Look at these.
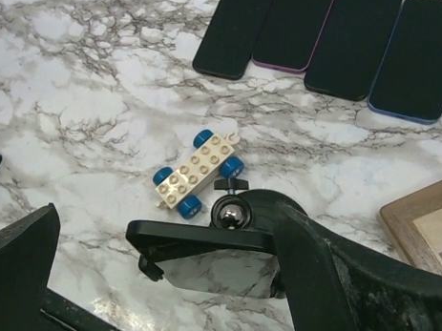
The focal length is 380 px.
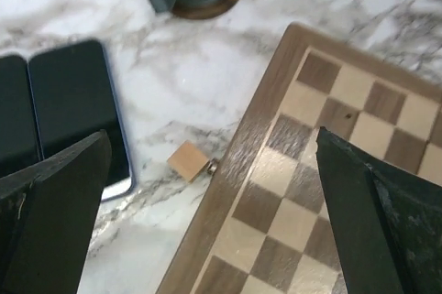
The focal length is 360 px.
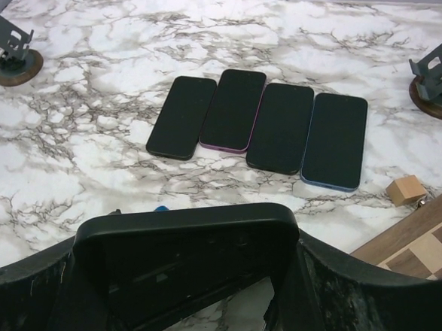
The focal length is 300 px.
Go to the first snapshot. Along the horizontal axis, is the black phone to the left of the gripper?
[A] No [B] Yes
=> A
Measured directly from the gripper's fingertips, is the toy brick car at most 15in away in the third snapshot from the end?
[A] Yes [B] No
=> A
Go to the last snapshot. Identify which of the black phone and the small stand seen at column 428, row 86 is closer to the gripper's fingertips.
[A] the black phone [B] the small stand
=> A
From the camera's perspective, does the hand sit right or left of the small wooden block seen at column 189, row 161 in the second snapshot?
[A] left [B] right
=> B
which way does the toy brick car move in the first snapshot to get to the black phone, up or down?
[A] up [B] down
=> A
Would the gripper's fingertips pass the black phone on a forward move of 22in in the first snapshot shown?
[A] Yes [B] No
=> A
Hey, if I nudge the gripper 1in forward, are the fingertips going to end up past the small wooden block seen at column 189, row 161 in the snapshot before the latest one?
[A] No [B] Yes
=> A
